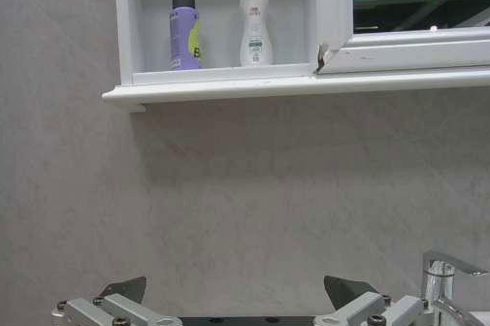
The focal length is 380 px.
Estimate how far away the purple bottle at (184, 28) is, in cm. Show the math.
True span ~ 4.0 cm
Edges: (171, 29), (198, 28)
Span in pixels = sqrt((198 - 171)**2 + (29 - 28)**2) = 27 px
Distance = focal length * true span / span in pixels = 380 * 4.0 / 27 = 56.3 cm
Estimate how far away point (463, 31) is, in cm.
48.6
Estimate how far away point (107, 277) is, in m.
0.632
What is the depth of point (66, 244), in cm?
68.8
